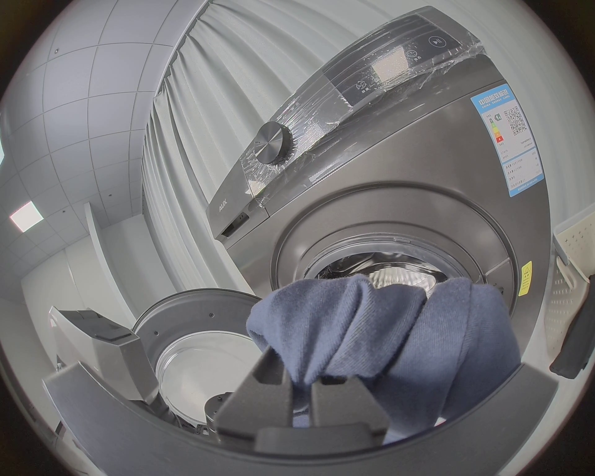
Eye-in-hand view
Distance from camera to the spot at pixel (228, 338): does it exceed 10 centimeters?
Yes.
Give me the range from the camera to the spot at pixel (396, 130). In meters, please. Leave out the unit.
0.129
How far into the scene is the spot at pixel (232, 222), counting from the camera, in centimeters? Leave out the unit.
32.5
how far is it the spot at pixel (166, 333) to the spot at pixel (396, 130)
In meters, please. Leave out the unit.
0.485
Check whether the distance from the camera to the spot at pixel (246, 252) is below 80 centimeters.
Yes.
